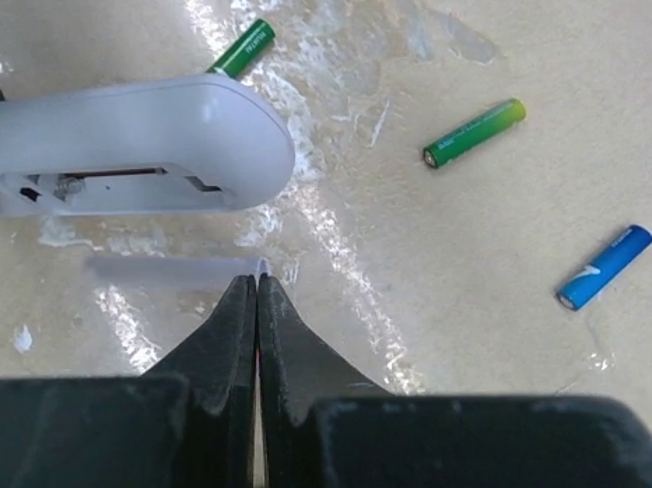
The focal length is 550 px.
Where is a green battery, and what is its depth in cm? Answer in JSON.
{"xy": [508, 113], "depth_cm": 21.9}
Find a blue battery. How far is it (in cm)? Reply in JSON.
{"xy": [607, 264], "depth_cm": 21.7}
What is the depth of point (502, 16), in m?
0.231
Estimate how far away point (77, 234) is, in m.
0.223
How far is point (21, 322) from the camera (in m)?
0.221
